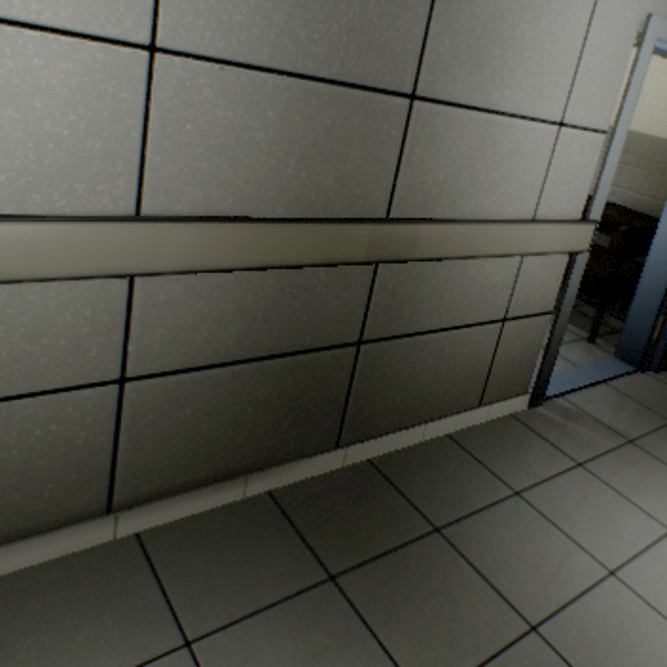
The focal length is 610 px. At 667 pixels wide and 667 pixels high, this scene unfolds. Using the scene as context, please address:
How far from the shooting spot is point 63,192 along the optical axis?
5.44ft

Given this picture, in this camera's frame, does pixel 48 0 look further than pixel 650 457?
No

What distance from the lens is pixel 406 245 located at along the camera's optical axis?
92.2 inches

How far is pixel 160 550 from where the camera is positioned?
2258 mm

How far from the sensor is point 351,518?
2.51 metres

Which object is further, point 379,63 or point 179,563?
point 179,563

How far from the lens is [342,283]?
7.61ft

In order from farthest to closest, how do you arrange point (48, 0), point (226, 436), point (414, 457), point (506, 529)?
point (414, 457) → point (506, 529) → point (226, 436) → point (48, 0)

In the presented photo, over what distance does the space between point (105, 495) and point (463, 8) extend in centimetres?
208

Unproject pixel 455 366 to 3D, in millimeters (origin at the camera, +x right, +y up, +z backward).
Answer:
(611, -150, -2962)

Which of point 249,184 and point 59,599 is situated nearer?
point 249,184

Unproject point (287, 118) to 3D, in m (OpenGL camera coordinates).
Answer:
(-0.14, 0.69, -1.88)

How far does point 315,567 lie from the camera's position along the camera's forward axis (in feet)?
7.46

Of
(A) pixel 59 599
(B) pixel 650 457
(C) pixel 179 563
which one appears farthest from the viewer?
(B) pixel 650 457

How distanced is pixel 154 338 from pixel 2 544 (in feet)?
2.45

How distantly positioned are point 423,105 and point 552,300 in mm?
1518

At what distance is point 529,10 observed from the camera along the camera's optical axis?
7.17 feet

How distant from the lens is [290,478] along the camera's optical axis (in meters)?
2.63

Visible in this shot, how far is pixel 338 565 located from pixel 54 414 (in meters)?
1.08

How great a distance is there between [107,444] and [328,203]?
1.06 metres

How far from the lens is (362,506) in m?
2.58

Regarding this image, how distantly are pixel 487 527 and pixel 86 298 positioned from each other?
1.77 metres

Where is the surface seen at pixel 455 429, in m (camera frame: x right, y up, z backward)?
(0.65, -0.48, -3.16)
